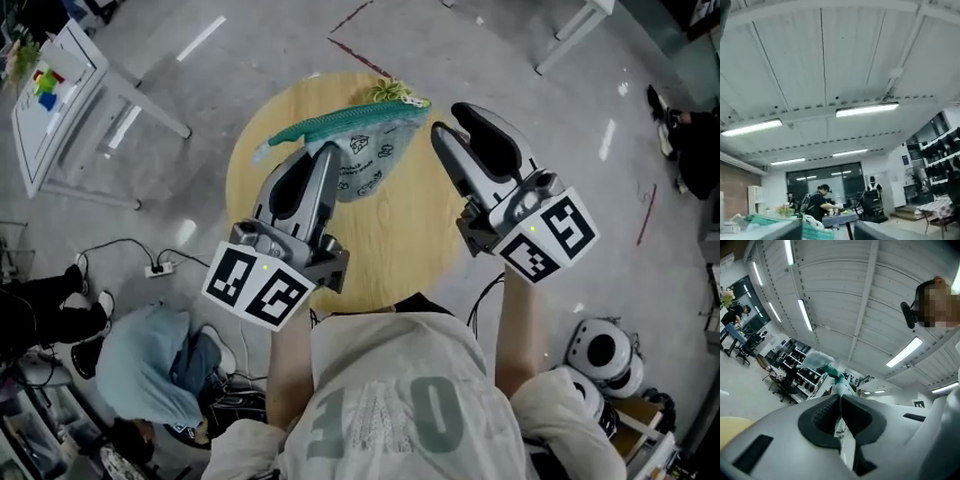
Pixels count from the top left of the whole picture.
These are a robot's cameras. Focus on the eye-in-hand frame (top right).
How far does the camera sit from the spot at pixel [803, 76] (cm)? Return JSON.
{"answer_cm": 221.7}
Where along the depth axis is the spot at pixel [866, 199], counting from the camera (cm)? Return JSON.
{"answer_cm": 348.2}
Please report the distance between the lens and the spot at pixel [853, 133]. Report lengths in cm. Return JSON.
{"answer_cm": 443.7}
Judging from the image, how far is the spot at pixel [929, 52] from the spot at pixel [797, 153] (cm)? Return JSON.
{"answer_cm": 434.2}
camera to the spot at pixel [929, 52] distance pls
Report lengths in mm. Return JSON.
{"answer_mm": 2172}
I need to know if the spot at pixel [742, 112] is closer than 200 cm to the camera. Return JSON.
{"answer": false}
